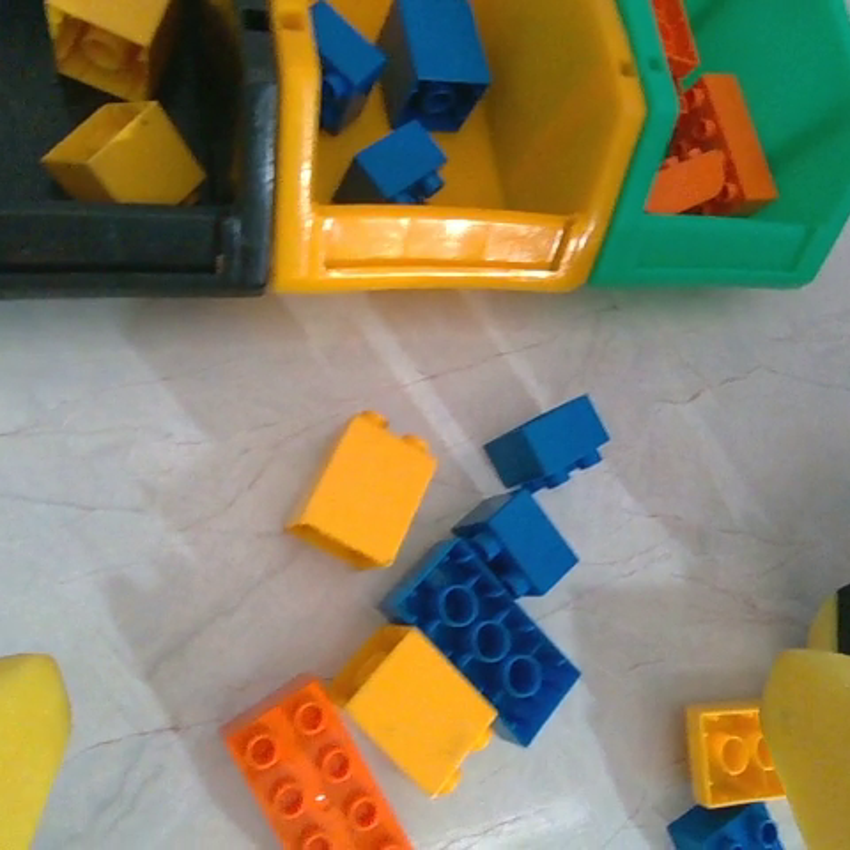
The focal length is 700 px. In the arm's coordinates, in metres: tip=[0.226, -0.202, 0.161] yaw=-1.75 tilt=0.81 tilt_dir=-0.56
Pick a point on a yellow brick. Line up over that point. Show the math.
Yellow brick: pixel (408, 698)
Spot straight below the gripper: (245, 657)
Error right in the picture ≈ 0.043 m
Error up in the picture ≈ -0.011 m
Picture right, in the arm's axes = (cos(yaw), sin(yaw)) = (cos(-1.75), sin(-1.75)) = (-0.178, -0.984)
Picture up, in the arm's axes = (-sin(yaw), cos(yaw)) = (0.984, -0.178)
Move = error right × picture right + error up × picture up = 0.043 × (-0.178, -0.984) + (-0.011) × (0.984, -0.178) = (-0.018, -0.040) m
Goal = tip + move = (0.226, -0.202) + (-0.018, -0.040) = (0.208, -0.242) m
Distance to move = √((-0.018)² + (-0.040)²) = 0.044 m
Lined up before the move (within 0.02 m)? 0.044 ≥ 0.02, so no
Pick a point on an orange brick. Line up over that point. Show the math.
Orange brick: pixel (294, 751)
Spot straight below the gripper: (245, 657)
Error right in the picture ≈ 0.013 m
Error up in the picture ≈ -0.026 m
Picture right, in the arm's axes = (cos(yaw), sin(yaw)) = (cos(-1.75), sin(-1.75)) = (-0.178, -0.984)
Picture up, in the arm's axes = (-sin(yaw), cos(yaw)) = (0.984, -0.178)
Move = error right × picture right + error up × picture up = 0.013 × (-0.178, -0.984) + (-0.026) × (0.984, -0.178) = (-0.028, -0.008) m
Goal = tip + move = (0.226, -0.202) + (-0.028, -0.008) = (0.198, -0.210) m
Distance to move = √((-0.028)² + (-0.008)²) = 0.029 m
Lined up before the move (within 0.02 m)? 0.029 ≥ 0.02, so no
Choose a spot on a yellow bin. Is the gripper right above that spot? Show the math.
Yellow bin: pixel (533, 176)
Spot straight below the gripper: (245, 657)
Error right in the picture ≈ 0.097 m
Error up in the picture ≈ 0.182 m
Picture right, in the arm's axes = (cos(yaw), sin(yaw)) = (cos(-1.75), sin(-1.75)) = (-0.178, -0.984)
Picture up, in the arm's axes = (-sin(yaw), cos(yaw)) = (0.984, -0.178)
Move = error right × picture right + error up × picture up = 0.097 × (-0.178, -0.984) + 0.182 × (0.984, -0.178) = (0.162, -0.128) m
Goal = tip + move = (0.226, -0.202) + (0.162, -0.128) = (0.388, -0.330) m
Distance to move = √(0.162² + (-0.128)²) = 0.206 m
Lined up (within 0.02 m)? 0.206 ≥ 0.02, so no
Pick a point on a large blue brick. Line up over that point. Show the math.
Large blue brick: pixel (436, 80)
Spot straight below the gripper: (245, 657)
Error right in the picture ≈ 0.051 m
Error up in the picture ≈ 0.206 m
Picture right, in the arm's axes = (cos(yaw), sin(yaw)) = (cos(-1.75), sin(-1.75)) = (-0.178, -0.984)
Picture up, in the arm's axes = (-sin(yaw), cos(yaw)) = (0.984, -0.178)
Move = error right × picture right + error up × picture up = 0.051 × (-0.178, -0.984) + 0.206 × (0.984, -0.178) = (0.194, -0.087) m
Goal = tip + move = (0.226, -0.202) + (0.194, -0.087) = (0.420, -0.289) m
Distance to move = √(0.194² + (-0.087)²) = 0.213 m
Lined up before the move (within 0.02 m)? 0.213 ≥ 0.02, so no
